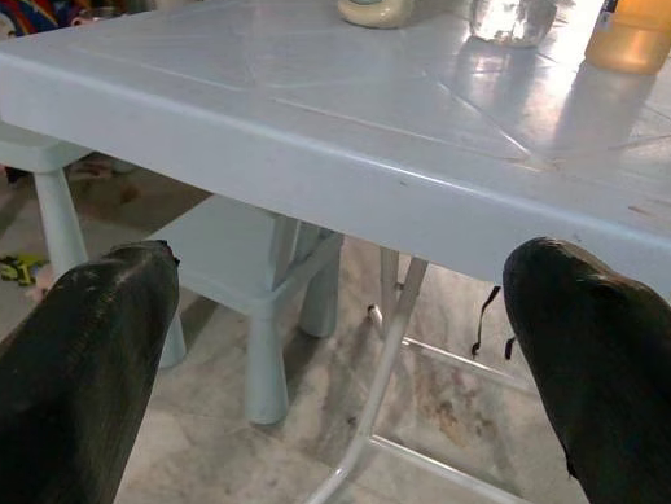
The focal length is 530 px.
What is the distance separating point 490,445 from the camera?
100.2 cm

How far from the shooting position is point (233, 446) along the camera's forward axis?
3.149 feet

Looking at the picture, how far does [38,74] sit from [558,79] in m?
0.32

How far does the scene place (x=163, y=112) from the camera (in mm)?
250

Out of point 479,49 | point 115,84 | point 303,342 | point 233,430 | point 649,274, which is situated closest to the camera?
point 649,274

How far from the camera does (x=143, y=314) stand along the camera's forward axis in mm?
82

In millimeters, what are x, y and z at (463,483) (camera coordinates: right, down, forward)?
(198, 361, 836)

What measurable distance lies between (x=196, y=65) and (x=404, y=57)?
14.4 cm

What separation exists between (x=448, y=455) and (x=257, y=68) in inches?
33.91

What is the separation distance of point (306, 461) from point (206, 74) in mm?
811

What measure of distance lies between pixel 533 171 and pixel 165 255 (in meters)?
0.18

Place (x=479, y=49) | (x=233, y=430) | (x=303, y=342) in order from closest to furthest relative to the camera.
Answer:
(x=479, y=49), (x=233, y=430), (x=303, y=342)

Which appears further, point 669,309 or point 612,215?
point 612,215

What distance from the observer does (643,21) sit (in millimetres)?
359

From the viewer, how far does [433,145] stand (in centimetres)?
23.8

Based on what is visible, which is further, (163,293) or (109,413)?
(163,293)

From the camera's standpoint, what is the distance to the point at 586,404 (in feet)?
0.26

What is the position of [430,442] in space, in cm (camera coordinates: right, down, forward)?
(17.6, 35.5, 99.9)

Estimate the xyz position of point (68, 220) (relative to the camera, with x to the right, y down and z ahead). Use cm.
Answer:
(-46.0, -5.3, 88.2)

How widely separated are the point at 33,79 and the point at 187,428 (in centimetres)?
82.9

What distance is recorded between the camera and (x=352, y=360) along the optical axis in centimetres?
114.2

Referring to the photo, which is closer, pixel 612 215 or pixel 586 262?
pixel 586 262

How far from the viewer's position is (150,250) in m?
0.09
